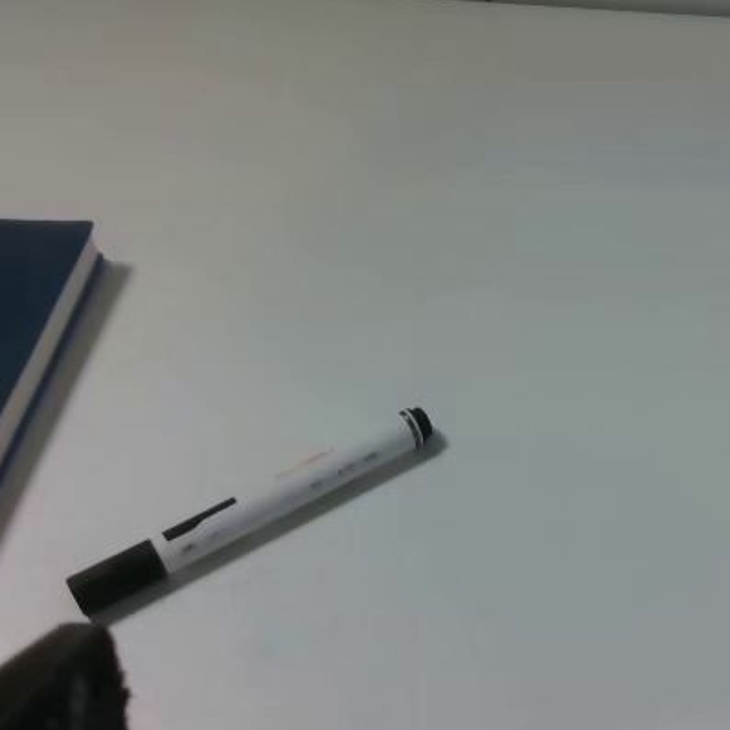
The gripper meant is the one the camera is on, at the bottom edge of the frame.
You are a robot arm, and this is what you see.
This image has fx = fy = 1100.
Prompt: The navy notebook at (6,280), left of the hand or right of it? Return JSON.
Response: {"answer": "left"}

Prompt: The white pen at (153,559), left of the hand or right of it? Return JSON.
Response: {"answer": "left"}

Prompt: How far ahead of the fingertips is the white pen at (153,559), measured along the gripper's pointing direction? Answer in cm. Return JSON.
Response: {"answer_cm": 25.1}

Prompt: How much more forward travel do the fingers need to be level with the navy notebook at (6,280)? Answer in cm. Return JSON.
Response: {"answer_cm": 36.3}

